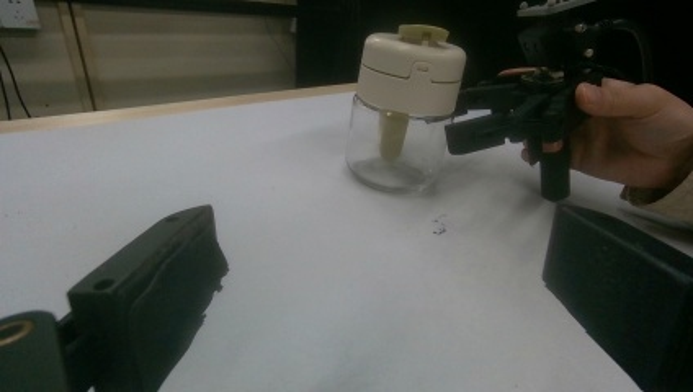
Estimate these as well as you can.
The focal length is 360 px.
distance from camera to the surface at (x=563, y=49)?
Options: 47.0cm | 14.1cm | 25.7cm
25.7cm
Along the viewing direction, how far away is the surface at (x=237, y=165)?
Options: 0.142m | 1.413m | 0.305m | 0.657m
0.305m
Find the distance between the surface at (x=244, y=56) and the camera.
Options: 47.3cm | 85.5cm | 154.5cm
154.5cm
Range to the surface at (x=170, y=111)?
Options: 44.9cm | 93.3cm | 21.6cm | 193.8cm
44.9cm
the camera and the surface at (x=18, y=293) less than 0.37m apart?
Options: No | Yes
Yes
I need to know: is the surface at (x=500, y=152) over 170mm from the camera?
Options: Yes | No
Yes
